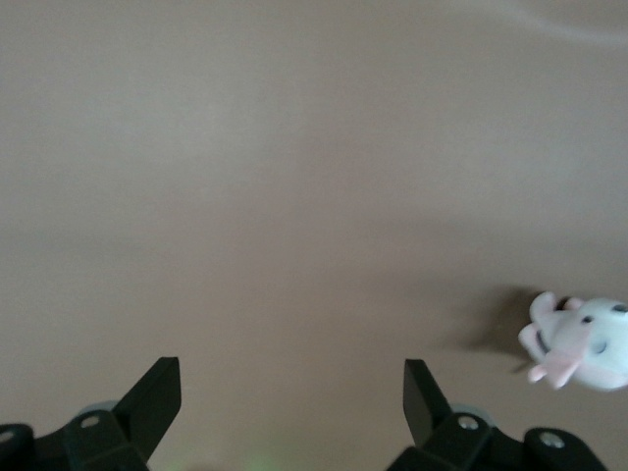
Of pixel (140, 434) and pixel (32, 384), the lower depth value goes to pixel (140, 434).
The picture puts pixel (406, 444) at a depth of 66.4 centimeters.
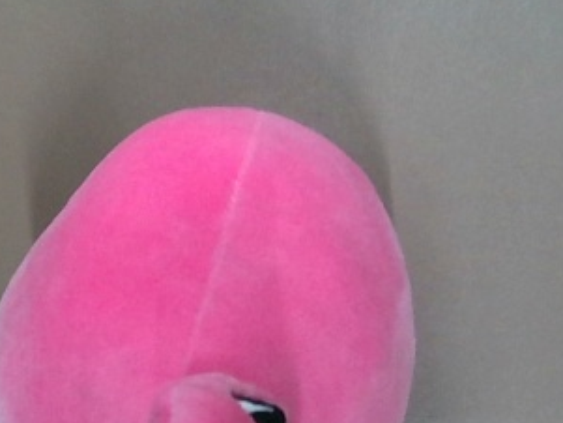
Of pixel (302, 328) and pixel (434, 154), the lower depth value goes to pixel (302, 328).
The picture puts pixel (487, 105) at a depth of 29.5 centimeters.
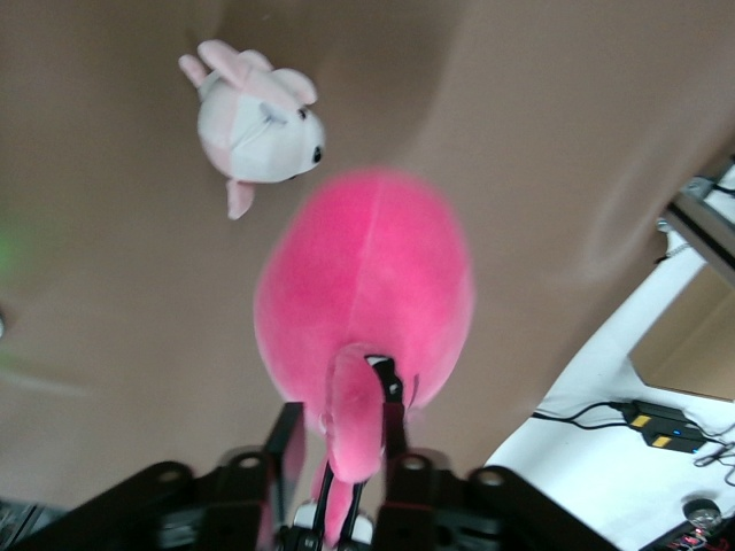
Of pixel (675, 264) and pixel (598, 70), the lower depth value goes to pixel (598, 70).
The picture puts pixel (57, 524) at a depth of 9.3 centimeters.
